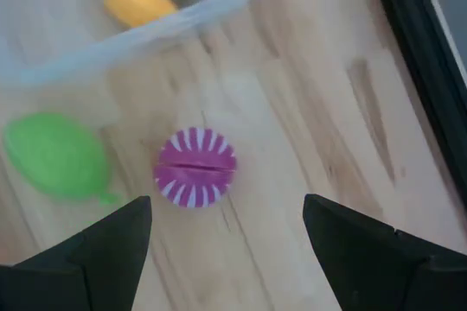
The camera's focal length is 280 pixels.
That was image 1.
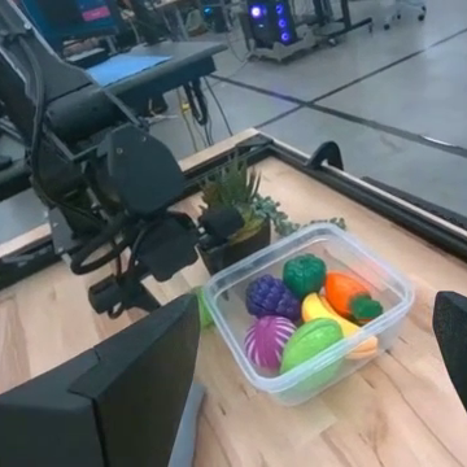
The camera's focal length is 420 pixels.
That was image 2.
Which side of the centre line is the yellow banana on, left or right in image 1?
Left.

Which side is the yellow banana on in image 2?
Right.

